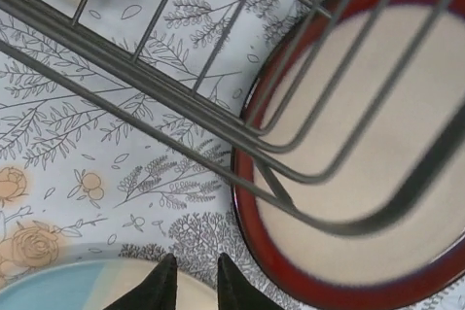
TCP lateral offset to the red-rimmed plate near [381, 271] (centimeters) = right 13
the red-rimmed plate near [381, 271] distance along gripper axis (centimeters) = 6
